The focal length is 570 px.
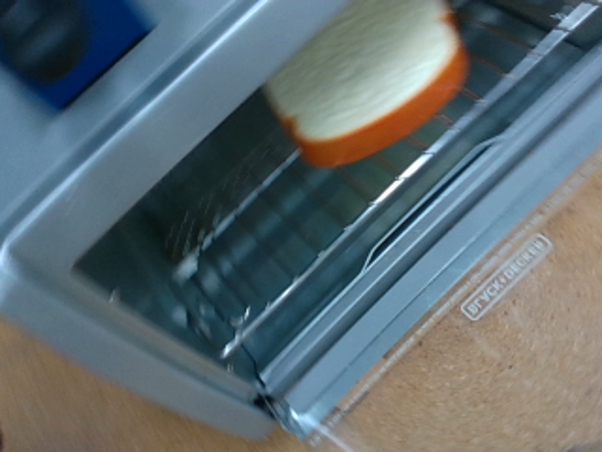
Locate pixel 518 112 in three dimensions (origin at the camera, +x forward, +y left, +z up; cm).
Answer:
(34.3, -12.3, 6.7)

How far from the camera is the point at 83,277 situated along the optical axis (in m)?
0.226

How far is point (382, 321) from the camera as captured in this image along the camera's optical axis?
0.321 metres

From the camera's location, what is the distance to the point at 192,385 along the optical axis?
0.878ft

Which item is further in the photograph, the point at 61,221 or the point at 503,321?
the point at 503,321

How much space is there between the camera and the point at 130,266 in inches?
11.52

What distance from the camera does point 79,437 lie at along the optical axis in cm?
46.4

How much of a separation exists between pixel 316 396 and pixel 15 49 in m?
0.223

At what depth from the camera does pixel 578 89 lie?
0.325 meters

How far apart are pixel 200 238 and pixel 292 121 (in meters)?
0.122

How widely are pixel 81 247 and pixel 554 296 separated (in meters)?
0.278

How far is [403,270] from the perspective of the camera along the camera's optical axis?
0.326m

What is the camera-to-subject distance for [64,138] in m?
0.216

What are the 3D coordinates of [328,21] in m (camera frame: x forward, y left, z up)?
(0.221, -0.007, 0.078)

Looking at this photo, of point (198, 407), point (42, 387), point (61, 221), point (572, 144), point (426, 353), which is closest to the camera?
point (61, 221)

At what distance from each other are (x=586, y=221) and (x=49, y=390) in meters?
0.445

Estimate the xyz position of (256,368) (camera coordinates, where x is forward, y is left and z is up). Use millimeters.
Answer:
(330, 31, -82)

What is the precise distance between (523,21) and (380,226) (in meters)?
0.167

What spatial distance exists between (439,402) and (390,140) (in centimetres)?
17.1

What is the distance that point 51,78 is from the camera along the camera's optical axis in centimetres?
20.8

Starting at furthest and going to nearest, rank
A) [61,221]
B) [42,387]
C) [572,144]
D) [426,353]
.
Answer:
[42,387], [426,353], [572,144], [61,221]

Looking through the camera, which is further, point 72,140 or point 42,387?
point 42,387

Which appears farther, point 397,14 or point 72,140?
point 397,14
